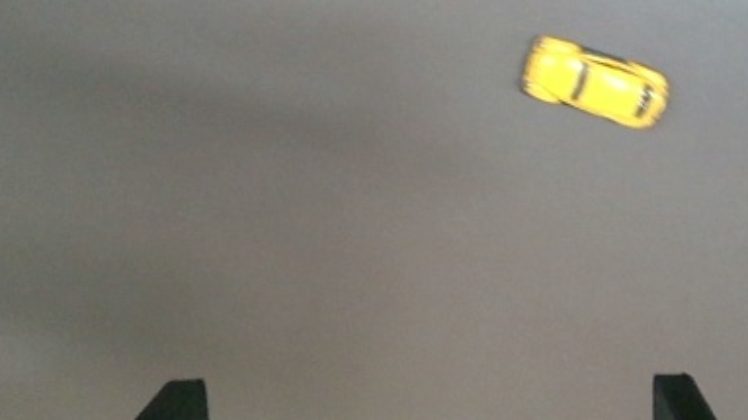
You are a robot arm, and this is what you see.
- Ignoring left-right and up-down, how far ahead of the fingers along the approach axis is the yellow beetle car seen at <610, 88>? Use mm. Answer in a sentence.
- In the gripper's forward direction, the gap from the tips to the yellow beetle car seen at <610, 88> measures 397 mm.
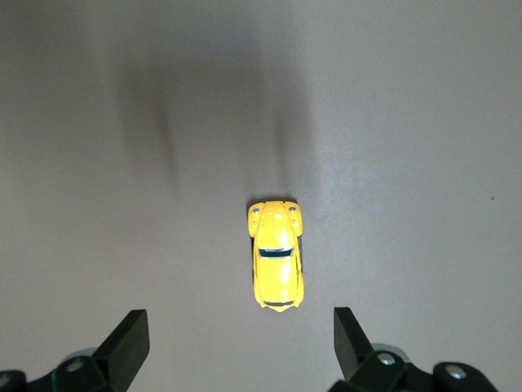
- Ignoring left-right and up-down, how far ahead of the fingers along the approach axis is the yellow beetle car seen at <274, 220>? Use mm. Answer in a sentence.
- In the gripper's forward direction, the gap from the tips to the yellow beetle car seen at <274, 220> measures 88 mm.
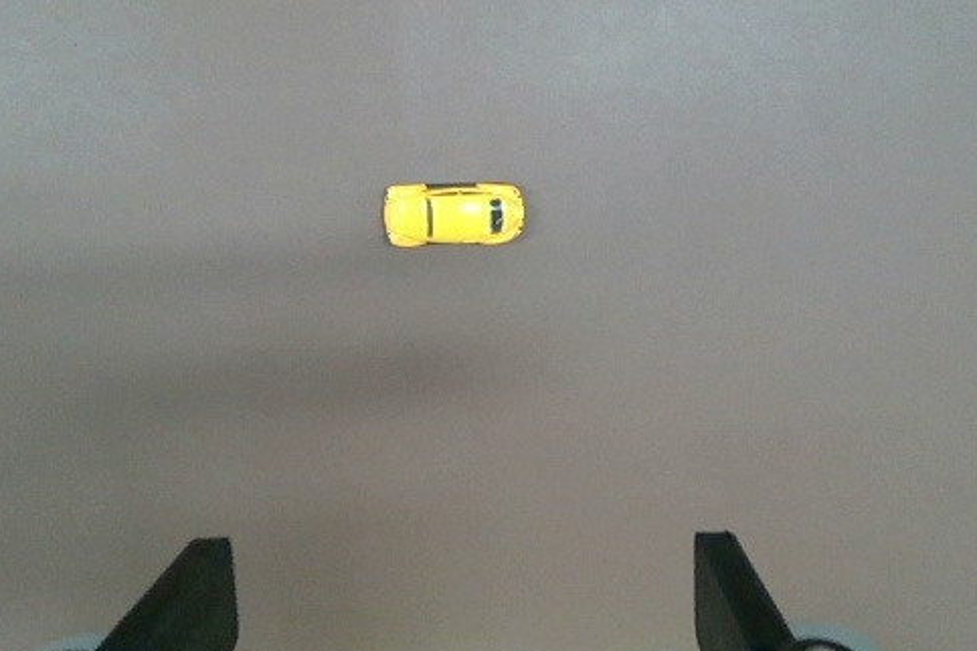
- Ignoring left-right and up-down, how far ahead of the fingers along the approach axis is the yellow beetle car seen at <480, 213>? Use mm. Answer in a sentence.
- In the gripper's forward direction, the gap from the tips to the yellow beetle car seen at <480, 213> measures 423 mm.
